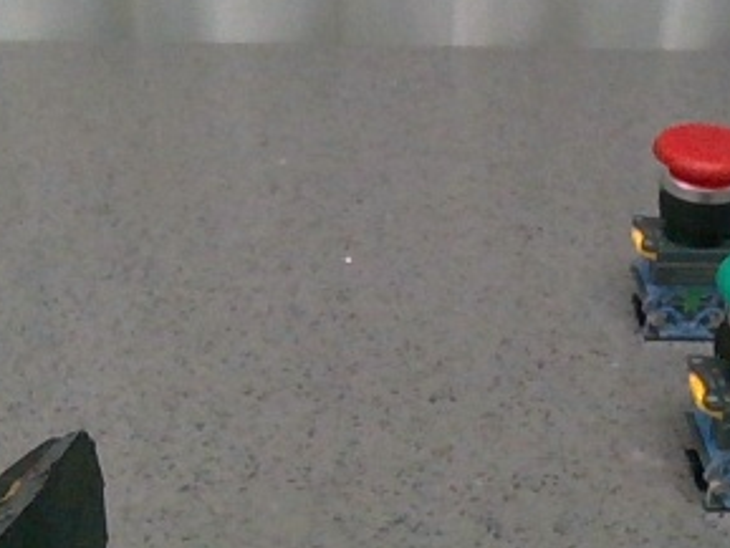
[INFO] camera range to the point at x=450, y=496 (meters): 0.310
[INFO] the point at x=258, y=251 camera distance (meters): 0.439
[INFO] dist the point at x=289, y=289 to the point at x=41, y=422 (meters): 0.113
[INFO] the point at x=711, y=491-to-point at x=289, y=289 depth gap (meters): 0.112
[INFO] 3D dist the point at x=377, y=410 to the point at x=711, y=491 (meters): 0.111
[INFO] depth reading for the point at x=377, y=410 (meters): 0.347
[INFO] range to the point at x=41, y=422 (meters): 0.343
